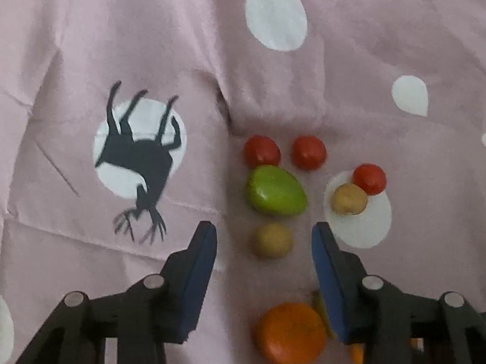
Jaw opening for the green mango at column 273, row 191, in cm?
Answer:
Just about 4.0 cm.
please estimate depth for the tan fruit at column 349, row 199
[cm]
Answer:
Around 20.9 cm.
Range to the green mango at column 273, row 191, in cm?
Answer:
Roughly 18.3 cm.
